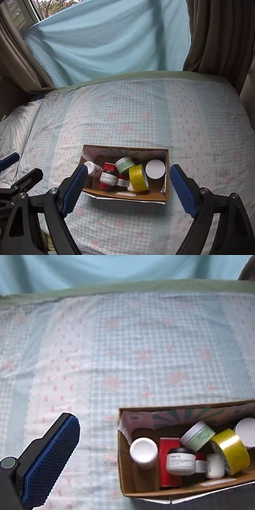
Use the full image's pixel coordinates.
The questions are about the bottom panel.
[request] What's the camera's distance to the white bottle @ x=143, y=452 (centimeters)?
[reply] ~38.5 centimetres
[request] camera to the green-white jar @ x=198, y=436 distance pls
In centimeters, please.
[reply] ~42.9 centimetres
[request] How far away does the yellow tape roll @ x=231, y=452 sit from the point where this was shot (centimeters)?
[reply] ~37.9 centimetres
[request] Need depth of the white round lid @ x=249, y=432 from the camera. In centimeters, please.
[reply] ~42.4 centimetres
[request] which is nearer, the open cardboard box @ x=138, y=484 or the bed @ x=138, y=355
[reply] the open cardboard box
